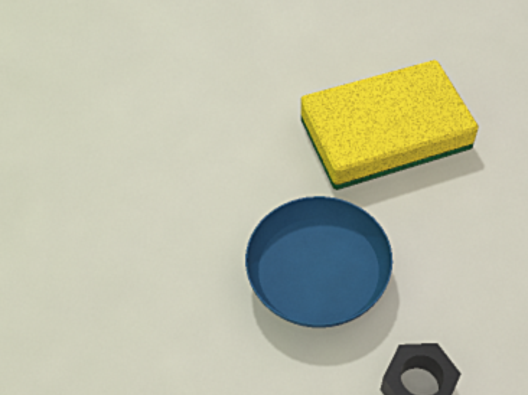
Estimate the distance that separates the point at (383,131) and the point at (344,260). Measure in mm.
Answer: 95 mm.
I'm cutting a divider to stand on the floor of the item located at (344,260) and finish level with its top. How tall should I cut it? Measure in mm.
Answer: 15 mm.
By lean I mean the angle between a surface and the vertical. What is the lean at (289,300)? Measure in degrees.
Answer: 90°.
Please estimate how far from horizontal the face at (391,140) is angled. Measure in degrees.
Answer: 0°.
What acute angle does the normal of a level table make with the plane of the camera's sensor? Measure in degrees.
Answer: 56°.
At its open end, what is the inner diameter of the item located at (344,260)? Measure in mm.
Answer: 88 mm.
